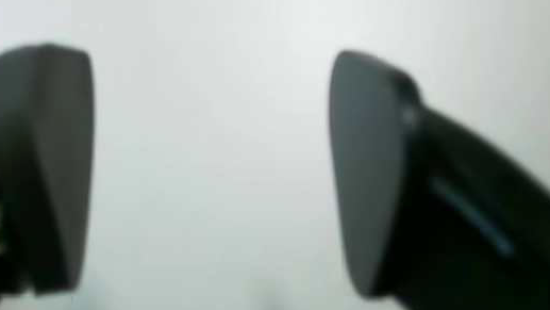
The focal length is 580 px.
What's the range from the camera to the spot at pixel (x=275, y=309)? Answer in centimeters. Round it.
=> 19 centimeters
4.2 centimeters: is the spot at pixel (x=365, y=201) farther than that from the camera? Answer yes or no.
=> Yes
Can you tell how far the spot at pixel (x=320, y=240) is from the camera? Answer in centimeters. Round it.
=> 19 centimeters
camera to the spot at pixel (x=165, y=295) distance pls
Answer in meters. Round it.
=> 0.19 meters
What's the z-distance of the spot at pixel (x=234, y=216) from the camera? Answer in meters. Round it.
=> 0.19 meters
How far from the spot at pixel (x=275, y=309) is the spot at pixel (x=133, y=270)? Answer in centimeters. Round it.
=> 5 centimeters
